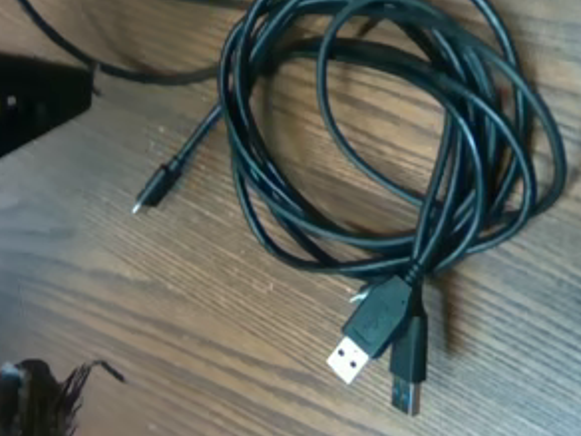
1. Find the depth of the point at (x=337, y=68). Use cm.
26.3 cm
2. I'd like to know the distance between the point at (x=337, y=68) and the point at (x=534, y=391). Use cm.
14.7 cm
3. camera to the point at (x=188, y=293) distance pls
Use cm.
34.2 cm
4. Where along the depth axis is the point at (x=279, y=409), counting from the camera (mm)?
314 mm
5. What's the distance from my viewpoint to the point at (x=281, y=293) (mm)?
301 mm
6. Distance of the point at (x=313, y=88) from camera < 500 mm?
yes
